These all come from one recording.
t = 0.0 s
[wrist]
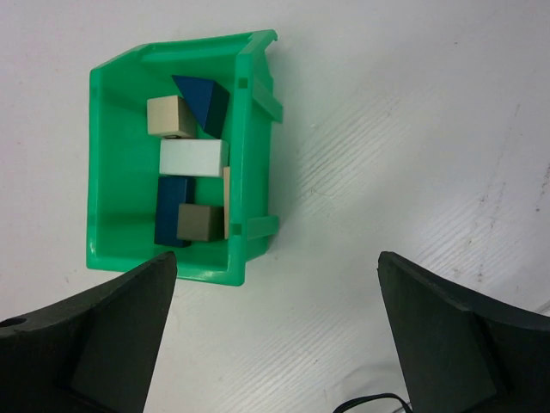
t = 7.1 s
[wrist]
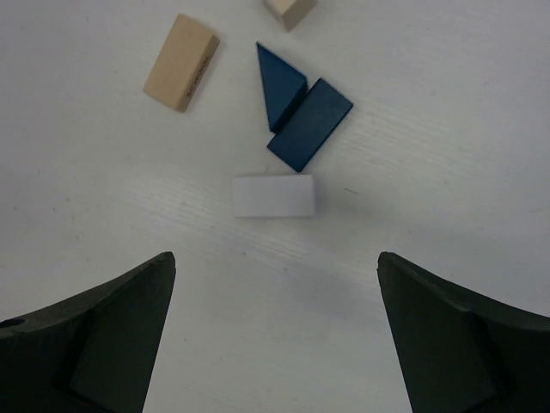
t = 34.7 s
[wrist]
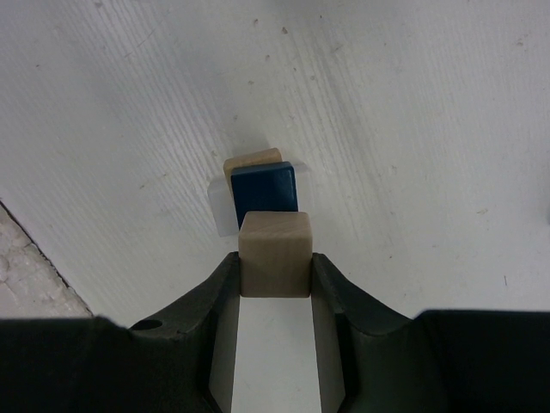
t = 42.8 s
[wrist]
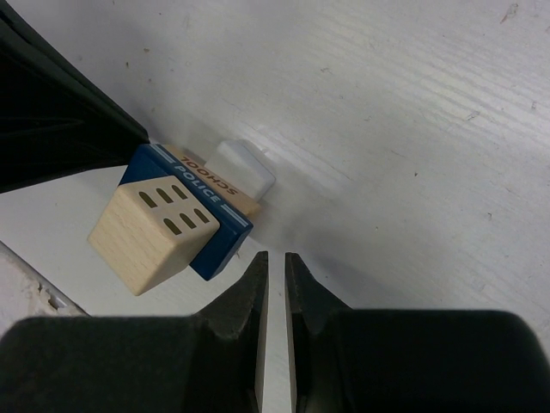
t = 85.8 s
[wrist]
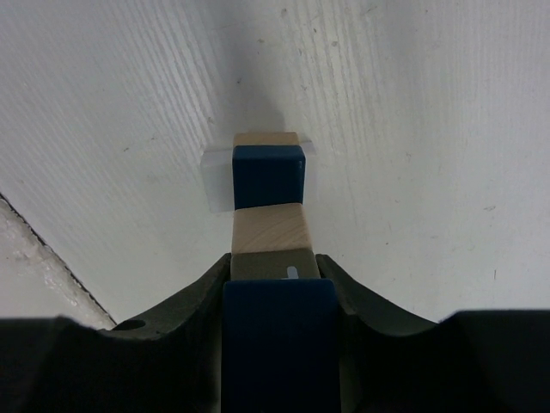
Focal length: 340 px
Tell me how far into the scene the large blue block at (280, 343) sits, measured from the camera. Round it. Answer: 8 cm.
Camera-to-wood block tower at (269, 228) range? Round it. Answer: 13 cm.
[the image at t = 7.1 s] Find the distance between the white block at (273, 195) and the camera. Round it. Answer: 26 cm.
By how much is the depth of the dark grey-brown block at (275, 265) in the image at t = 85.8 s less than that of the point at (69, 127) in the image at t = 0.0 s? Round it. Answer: 21 cm.
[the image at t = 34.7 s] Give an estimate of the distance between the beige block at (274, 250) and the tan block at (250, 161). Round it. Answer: 6 cm.
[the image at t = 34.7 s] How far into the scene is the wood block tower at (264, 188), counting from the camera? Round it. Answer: 16 cm.
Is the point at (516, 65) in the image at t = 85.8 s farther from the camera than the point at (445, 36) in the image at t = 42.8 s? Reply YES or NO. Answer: YES.
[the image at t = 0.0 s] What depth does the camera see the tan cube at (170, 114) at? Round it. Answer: 26 cm.
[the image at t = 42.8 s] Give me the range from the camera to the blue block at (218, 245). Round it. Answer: 13 cm.
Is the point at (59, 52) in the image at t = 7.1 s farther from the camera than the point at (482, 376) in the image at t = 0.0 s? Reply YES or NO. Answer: YES.
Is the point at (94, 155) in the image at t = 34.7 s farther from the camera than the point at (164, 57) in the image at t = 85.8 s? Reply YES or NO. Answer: YES.
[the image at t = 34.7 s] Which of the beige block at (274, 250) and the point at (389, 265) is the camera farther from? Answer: The point at (389, 265).
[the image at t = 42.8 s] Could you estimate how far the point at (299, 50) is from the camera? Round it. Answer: 15 cm.
